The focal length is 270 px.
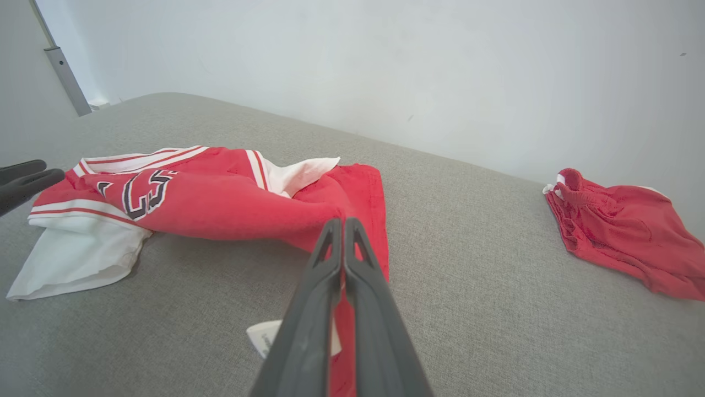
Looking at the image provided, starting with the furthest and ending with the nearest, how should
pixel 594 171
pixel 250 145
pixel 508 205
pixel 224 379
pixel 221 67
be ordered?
pixel 221 67 → pixel 594 171 → pixel 250 145 → pixel 508 205 → pixel 224 379

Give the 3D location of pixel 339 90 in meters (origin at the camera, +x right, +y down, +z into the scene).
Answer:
(-0.029, -0.247, 0.625)

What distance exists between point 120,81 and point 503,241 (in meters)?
1.220

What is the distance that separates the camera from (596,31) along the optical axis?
0.409 m

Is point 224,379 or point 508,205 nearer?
point 224,379

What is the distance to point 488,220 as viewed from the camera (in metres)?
0.326

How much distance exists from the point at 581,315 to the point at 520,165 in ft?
1.300

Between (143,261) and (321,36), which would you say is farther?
(321,36)

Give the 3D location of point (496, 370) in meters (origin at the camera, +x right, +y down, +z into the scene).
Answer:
(0.111, 0.132, 0.202)

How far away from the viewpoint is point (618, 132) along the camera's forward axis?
46.8cm

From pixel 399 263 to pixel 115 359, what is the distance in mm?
246

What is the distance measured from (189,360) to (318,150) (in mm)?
302

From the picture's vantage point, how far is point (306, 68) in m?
0.625

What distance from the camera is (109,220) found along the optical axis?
27.0 cm

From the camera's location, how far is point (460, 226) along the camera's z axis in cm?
31.0

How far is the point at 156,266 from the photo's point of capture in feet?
0.821

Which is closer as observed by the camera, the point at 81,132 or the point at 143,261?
the point at 143,261

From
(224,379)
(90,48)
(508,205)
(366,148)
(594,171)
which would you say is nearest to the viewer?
(224,379)

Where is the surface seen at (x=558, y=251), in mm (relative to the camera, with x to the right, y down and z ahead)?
(232, 61, 298)

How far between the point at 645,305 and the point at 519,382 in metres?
0.183

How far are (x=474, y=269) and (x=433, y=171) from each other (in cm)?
18.3

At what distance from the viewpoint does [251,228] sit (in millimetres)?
163

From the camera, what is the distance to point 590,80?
17.53 inches
